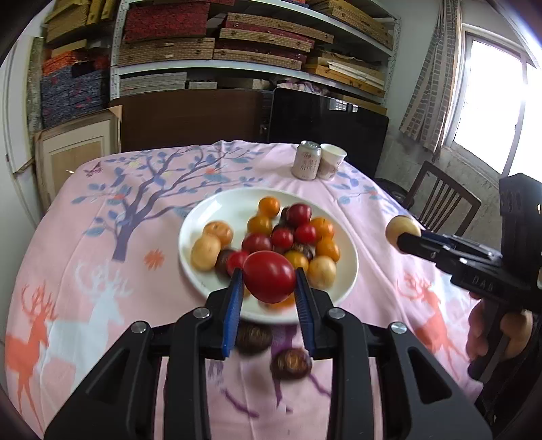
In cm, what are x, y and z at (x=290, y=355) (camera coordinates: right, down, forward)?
(2.3, 13.6, 18.2)

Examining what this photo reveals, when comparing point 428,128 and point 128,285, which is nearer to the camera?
point 128,285

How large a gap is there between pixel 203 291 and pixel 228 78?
1.293 meters

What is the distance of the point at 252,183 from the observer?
0.468 meters

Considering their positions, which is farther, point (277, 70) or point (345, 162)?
point (277, 70)

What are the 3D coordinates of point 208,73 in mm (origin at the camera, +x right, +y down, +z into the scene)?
(-359, -905, 991)

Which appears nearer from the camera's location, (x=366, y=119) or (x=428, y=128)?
(x=428, y=128)

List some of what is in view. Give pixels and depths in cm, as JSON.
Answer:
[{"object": "red tomato", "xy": [270, 281], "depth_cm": 10.9}]

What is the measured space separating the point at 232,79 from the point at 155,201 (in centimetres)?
109.1

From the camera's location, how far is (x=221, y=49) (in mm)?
824

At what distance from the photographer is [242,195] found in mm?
372

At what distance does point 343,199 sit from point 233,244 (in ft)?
0.975

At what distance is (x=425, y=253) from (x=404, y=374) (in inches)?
5.43

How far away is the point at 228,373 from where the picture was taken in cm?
17.2

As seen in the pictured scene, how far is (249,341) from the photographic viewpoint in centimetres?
18.9

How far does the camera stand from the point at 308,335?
0.070m

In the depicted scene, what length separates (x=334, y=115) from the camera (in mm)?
1180

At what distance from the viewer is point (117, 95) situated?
76.9 centimetres
